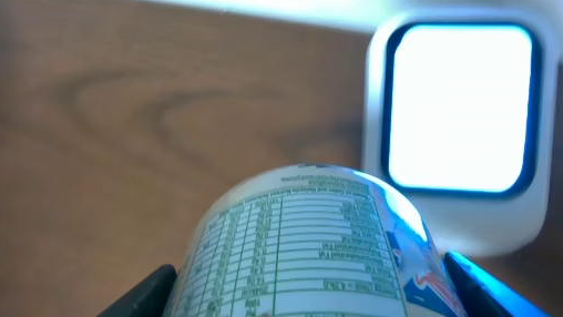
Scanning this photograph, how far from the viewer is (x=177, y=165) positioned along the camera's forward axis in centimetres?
26.3

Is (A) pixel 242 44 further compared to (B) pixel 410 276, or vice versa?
(A) pixel 242 44

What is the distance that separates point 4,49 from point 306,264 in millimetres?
374

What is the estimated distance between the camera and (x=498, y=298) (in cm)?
6.7

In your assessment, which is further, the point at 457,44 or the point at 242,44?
the point at 242,44

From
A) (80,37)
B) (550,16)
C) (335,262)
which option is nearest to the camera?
(335,262)

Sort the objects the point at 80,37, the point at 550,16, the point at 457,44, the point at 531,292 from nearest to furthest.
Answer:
the point at 457,44 < the point at 531,292 < the point at 550,16 < the point at 80,37

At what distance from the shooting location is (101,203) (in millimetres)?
265

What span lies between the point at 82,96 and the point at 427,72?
0.860 feet

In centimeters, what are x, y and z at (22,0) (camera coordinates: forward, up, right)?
(33.9, 14.3, -23.4)

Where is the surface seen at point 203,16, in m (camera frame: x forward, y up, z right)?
(0.299, 0.117, -0.064)

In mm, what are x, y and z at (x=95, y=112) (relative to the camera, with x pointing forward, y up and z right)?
(289, 36, -144)

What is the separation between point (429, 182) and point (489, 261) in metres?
0.091

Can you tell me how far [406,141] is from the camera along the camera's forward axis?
163 millimetres

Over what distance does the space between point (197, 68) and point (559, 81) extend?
0.852ft

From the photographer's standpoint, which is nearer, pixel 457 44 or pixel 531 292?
pixel 457 44

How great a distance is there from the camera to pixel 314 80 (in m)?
0.264

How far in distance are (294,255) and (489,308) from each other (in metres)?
0.038

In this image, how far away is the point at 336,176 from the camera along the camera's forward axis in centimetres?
8.7

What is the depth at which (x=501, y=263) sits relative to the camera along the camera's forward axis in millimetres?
207

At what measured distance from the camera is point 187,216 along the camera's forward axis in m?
0.250

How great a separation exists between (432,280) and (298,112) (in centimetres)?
19.9

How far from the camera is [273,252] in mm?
69
